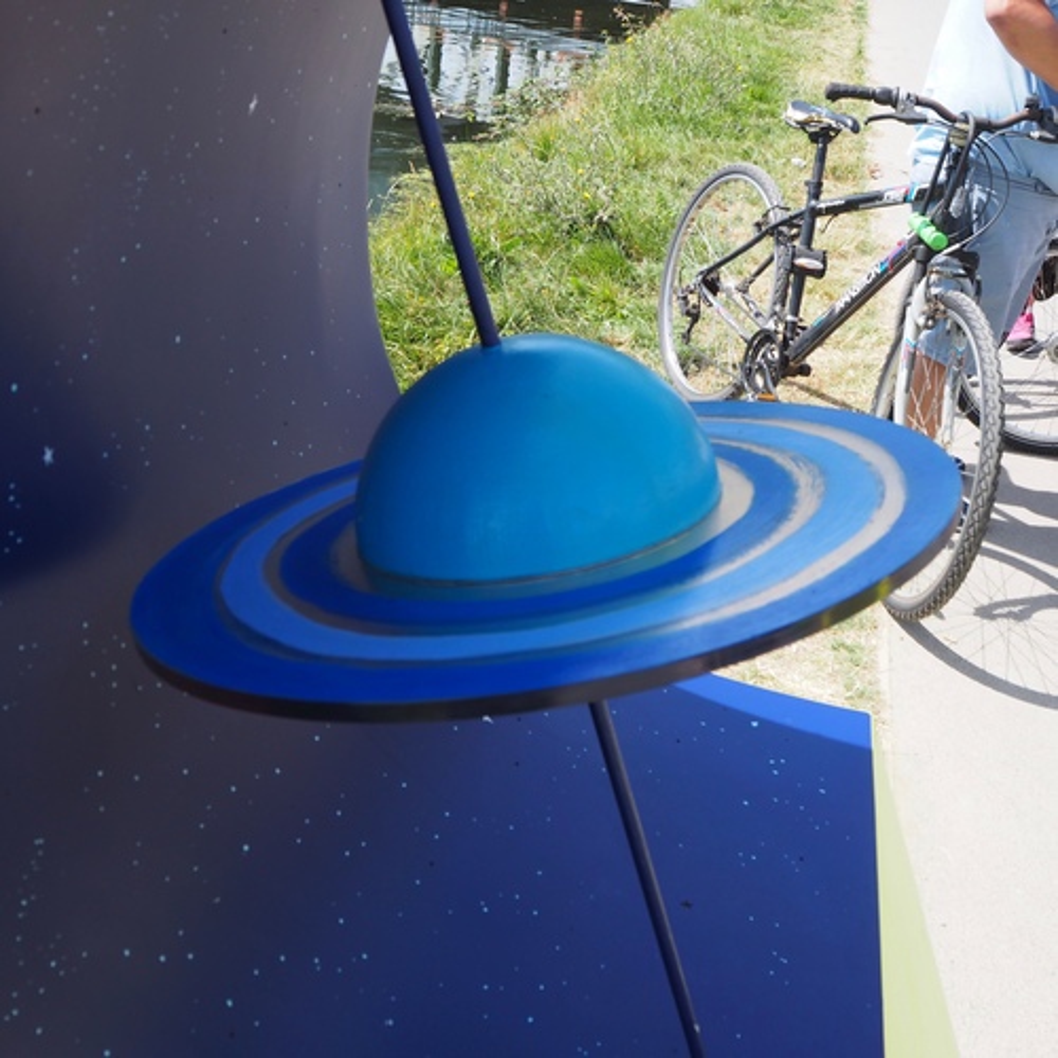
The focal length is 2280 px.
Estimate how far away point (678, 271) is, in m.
6.043
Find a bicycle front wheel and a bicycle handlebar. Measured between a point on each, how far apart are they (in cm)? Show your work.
Bicycle front wheel: at (953, 430), depth ~ 466.3 cm
Bicycle handlebar: at (949, 115), depth ~ 461.0 cm
Gap in the image plane ~ 63.6 cm
Depth gap = 466.3 - 461.0 = 5.3 cm
Total distance = sqrt(gap in the image plane**2 + depth gap**2) = sqrt(63.6**2 + 5.3**2) = 63.8 cm
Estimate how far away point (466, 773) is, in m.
3.069
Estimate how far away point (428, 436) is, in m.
2.431
